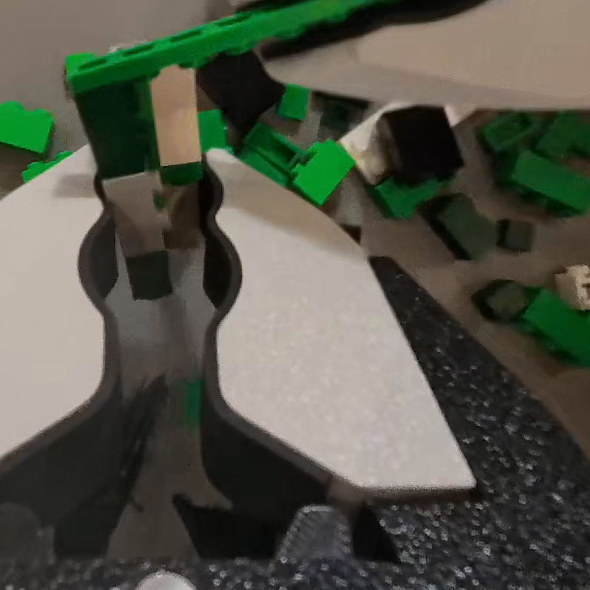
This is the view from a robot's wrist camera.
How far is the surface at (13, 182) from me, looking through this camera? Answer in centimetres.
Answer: 14.8 centimetres
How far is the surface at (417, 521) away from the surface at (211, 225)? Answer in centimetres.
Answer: 5.3 centimetres
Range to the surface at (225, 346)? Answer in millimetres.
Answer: 81 millimetres
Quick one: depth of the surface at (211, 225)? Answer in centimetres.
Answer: 10.1 centimetres
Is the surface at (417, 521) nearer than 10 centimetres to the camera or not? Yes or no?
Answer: Yes
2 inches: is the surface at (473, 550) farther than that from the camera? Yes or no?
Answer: Yes
